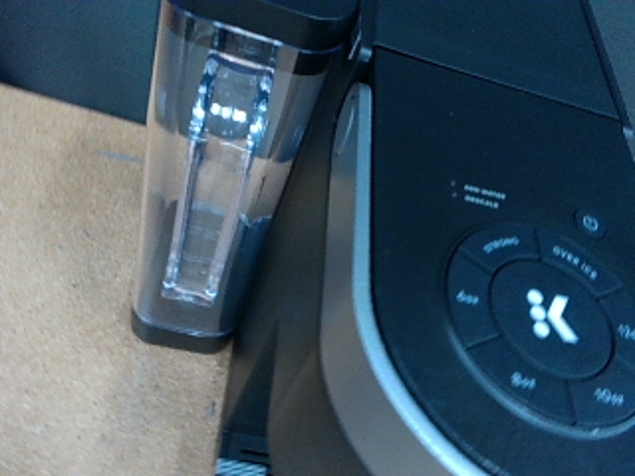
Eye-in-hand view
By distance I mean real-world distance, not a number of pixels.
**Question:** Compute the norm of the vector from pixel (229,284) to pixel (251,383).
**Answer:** 7.9 cm

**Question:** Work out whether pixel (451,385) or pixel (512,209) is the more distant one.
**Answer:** pixel (512,209)

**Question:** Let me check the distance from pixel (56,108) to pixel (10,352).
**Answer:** 23.9 cm

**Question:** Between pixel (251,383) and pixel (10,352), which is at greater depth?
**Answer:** pixel (10,352)

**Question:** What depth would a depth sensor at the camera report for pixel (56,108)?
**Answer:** 55.6 cm

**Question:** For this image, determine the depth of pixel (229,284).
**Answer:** 39.7 cm

